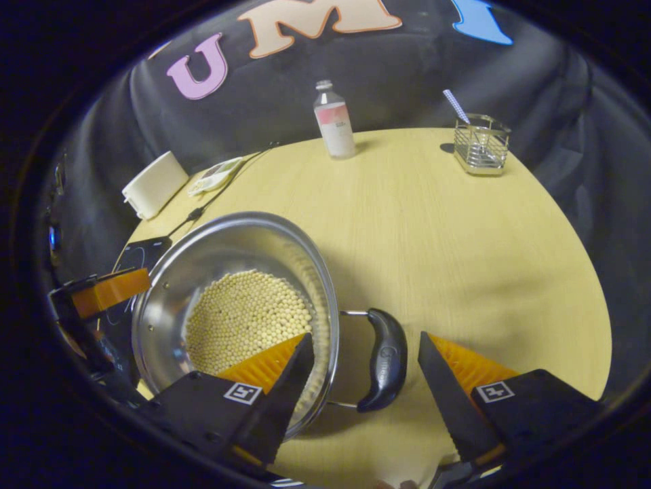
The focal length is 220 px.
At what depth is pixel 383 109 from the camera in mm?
445

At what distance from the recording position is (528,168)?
0.426 meters

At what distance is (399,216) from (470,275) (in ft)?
0.418

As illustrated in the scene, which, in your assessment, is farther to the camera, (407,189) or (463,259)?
(407,189)

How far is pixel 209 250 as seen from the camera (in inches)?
10.08

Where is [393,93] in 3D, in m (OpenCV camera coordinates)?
(0.142, -0.429, 0.396)

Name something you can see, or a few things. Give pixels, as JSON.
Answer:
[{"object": "cooktop", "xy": [135, 257]}]

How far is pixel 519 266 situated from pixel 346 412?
0.259 meters

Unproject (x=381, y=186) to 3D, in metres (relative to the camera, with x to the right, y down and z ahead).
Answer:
(0.086, -0.105, 0.325)

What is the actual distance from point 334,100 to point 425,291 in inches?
15.19

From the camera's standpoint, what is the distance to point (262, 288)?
0.248 meters

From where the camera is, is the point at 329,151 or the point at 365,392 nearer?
the point at 365,392

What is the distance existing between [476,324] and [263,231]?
24.1 centimetres

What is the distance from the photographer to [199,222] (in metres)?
0.425

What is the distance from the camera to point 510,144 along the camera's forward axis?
392 millimetres

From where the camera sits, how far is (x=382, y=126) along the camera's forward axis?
0.491 m

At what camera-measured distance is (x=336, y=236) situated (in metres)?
0.282

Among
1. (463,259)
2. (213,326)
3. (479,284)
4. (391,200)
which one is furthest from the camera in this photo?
(391,200)
